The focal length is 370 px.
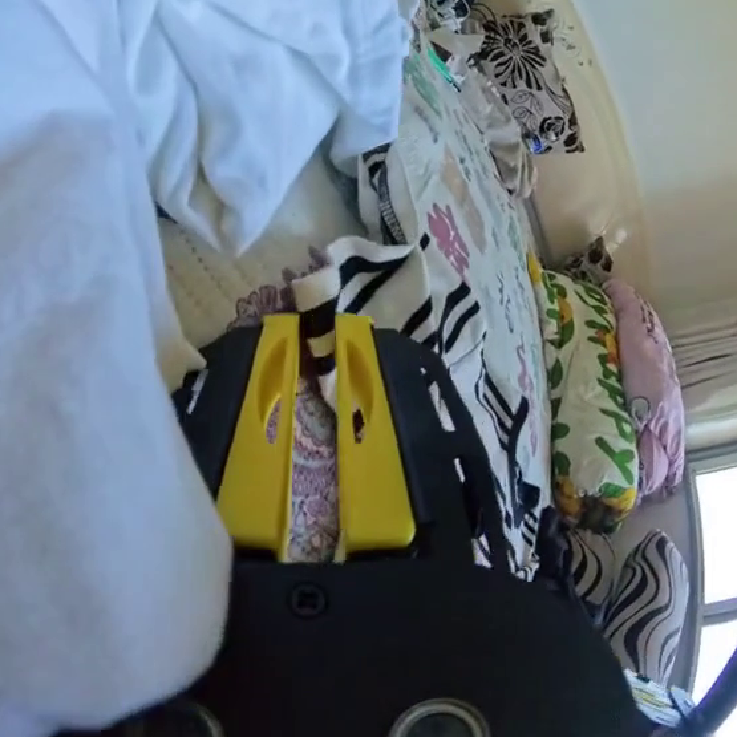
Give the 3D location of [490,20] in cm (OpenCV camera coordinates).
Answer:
(52.7, -128.7, 98.7)

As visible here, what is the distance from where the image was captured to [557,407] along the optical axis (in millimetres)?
1089

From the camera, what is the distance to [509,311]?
0.701 meters

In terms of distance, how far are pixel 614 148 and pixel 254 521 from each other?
2084 mm

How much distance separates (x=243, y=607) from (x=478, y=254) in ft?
1.971

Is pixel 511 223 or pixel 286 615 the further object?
pixel 511 223

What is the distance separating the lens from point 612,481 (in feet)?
3.079

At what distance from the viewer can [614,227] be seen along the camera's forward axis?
1608 mm

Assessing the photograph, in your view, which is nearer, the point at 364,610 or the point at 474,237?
the point at 364,610

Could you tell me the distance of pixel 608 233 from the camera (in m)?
1.626

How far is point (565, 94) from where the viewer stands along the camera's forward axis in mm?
1154

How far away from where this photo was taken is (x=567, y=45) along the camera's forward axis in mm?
1126

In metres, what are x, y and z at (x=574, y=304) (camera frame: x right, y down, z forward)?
(0.778, -0.213, 1.283)

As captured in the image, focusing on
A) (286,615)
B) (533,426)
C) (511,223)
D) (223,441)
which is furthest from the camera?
(511,223)

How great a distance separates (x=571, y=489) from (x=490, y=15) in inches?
65.85

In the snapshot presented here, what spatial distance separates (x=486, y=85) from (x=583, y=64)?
731 millimetres

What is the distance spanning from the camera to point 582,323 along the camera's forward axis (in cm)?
125.4

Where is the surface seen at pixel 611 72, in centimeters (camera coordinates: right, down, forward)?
(119.5, -128.3, 116.9)

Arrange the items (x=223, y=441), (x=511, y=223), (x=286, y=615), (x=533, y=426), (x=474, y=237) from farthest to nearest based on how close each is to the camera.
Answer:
(x=511, y=223) > (x=533, y=426) > (x=474, y=237) > (x=223, y=441) > (x=286, y=615)

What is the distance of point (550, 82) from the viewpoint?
1109 millimetres

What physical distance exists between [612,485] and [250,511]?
117.9cm

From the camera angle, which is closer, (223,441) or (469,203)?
(223,441)

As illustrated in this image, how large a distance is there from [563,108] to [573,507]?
1477 millimetres
